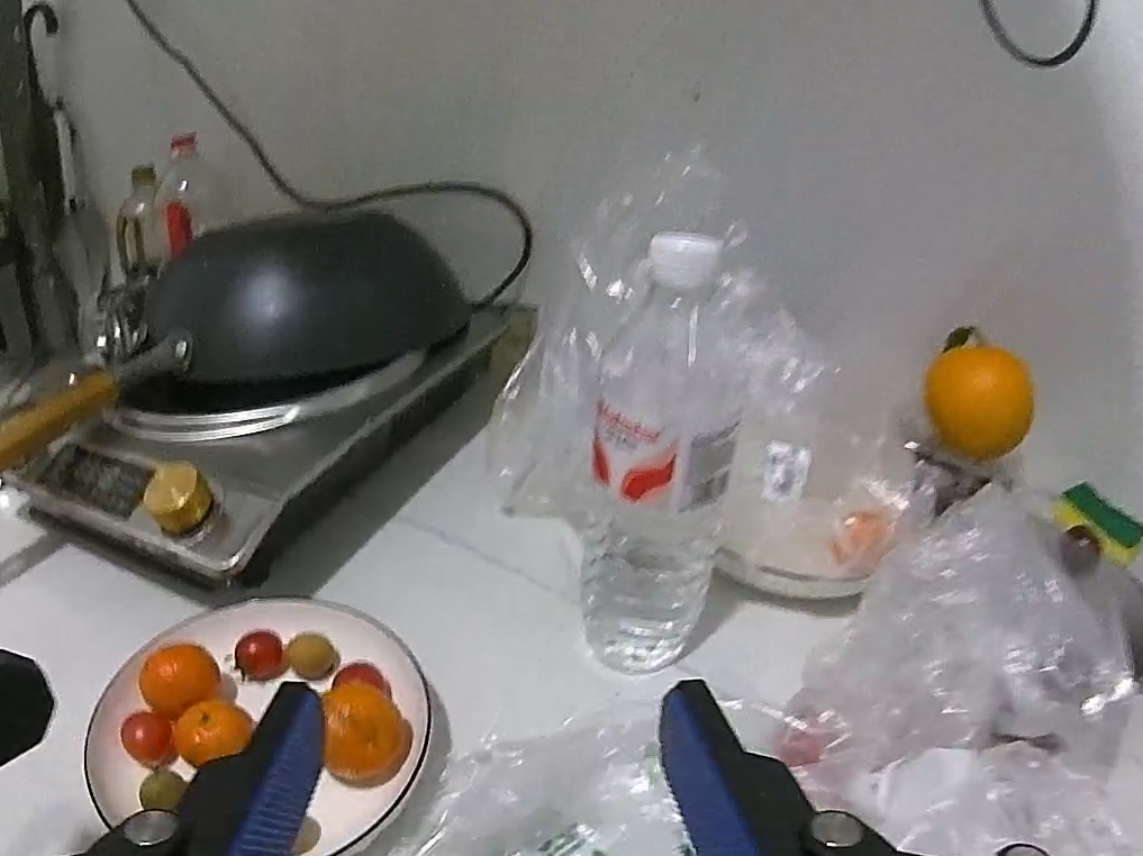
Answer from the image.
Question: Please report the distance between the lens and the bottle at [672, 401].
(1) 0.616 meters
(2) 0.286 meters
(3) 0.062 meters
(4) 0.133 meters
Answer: (2)

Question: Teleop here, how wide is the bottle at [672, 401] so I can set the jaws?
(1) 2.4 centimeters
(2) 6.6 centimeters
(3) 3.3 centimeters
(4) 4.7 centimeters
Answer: (2)

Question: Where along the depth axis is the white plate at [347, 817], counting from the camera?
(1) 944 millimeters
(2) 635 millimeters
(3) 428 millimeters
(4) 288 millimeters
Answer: (4)

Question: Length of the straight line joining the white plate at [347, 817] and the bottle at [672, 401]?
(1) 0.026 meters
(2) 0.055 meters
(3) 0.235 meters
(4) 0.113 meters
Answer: (3)

